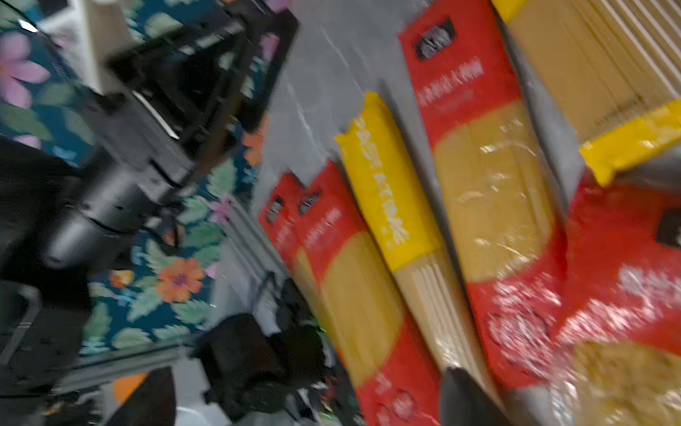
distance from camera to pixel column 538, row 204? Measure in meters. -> About 0.303 m.
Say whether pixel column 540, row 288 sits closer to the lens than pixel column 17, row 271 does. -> Nope.
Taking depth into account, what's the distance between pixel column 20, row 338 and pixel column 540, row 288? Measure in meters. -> About 0.328 m.
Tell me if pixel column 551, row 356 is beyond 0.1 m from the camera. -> Yep.
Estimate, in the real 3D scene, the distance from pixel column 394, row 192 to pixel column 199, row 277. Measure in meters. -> About 0.512 m.
